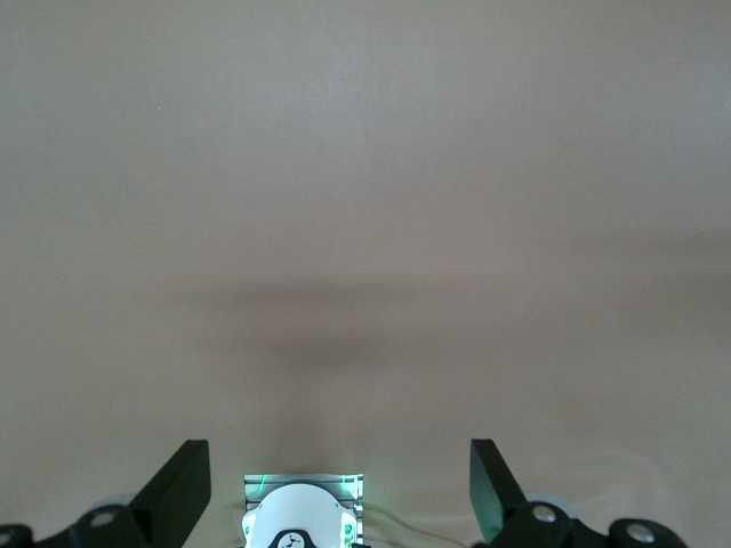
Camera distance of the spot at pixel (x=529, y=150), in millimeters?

About 612 millimeters.

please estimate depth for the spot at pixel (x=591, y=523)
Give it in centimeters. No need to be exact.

About 79 centimeters.

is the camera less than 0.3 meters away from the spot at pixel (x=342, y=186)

No.

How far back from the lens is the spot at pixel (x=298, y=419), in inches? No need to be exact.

About 28 inches.

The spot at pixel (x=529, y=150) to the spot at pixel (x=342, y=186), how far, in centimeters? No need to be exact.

About 26 centimeters.

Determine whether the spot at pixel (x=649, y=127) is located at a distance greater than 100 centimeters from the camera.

No.

